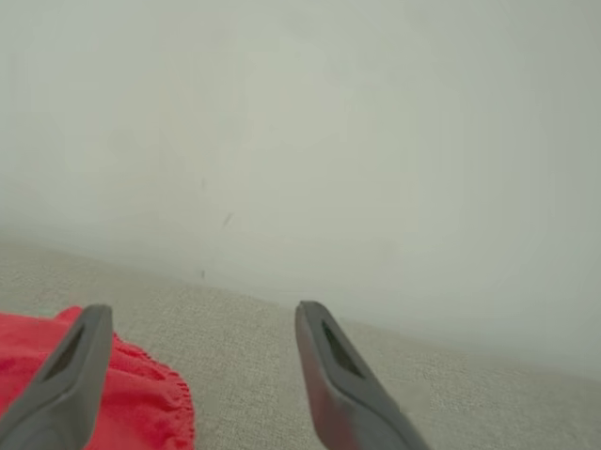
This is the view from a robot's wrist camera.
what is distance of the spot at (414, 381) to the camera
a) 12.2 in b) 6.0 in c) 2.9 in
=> a
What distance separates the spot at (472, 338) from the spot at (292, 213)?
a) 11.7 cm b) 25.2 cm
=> b
